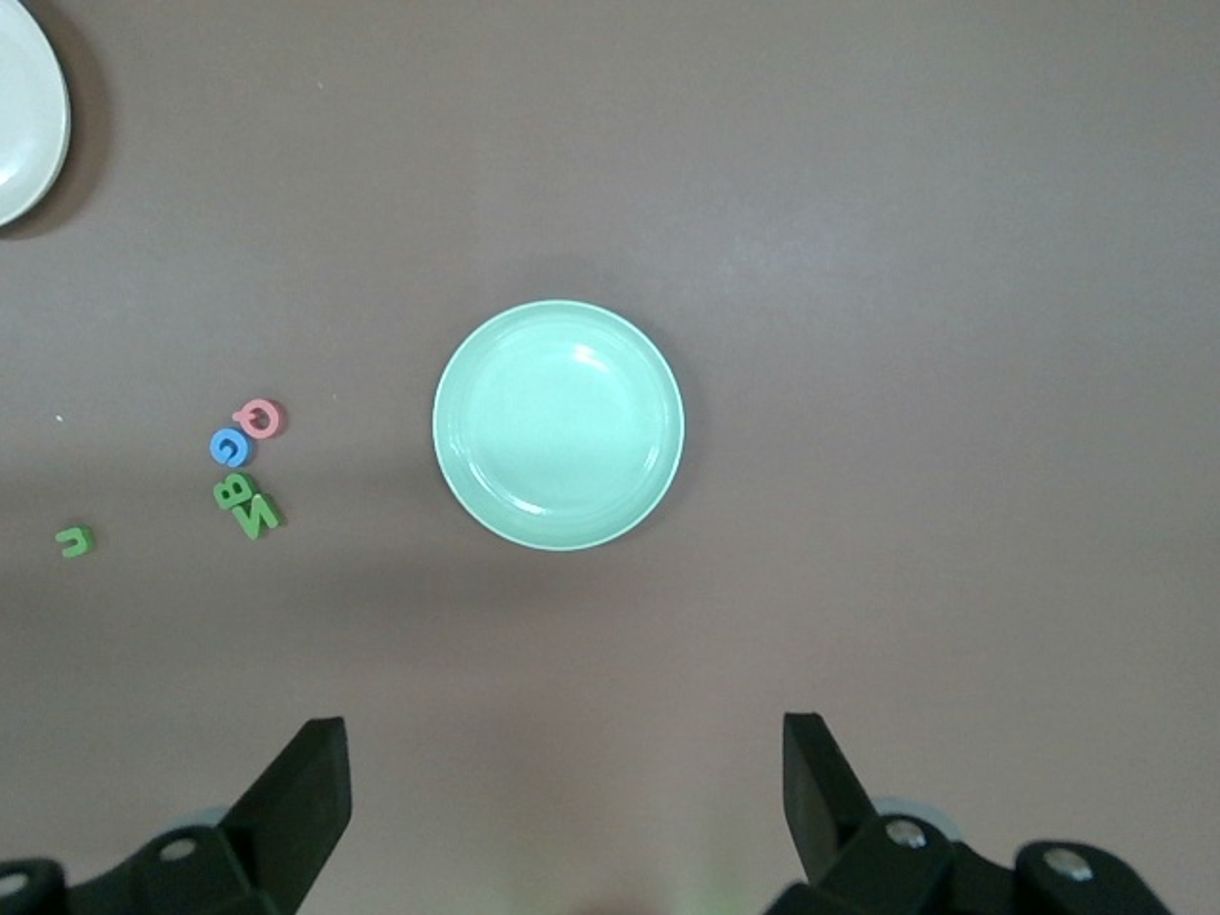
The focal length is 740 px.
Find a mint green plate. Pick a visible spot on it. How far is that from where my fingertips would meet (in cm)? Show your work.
Where the fingertips would meet: at (565, 729), depth ≈ 16.4 cm
Mint green plate: at (557, 414), depth ≈ 60.2 cm
Ahead = object depth − fingertip depth = 60.2 − 16.4 = 43.8 cm
Right of the fingertips ≈ -3.5 cm
Down from the fingertips ≈ -9.7 cm
Distance = √(ahead² + right² + down²) = √(43.8² + (-3.5)² + (-9.7)²) = 45.0 cm
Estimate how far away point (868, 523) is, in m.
0.611
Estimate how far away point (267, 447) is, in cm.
61.9
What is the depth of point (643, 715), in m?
0.642
